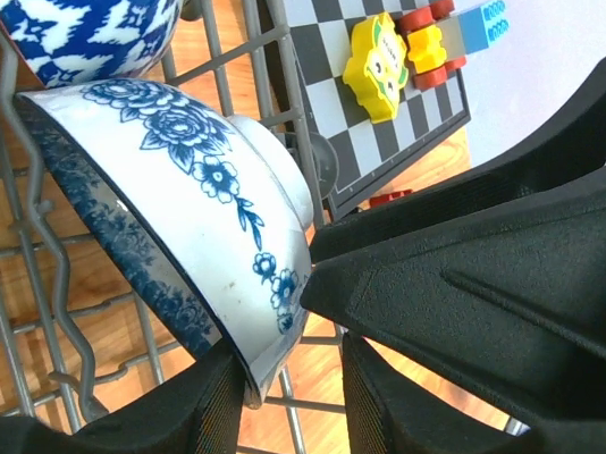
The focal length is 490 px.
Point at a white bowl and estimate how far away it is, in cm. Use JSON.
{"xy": [181, 177], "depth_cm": 11.2}
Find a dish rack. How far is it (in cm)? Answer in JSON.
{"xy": [74, 396], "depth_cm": 19.7}
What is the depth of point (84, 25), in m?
0.130
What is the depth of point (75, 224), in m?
0.204
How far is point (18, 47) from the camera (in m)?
0.126
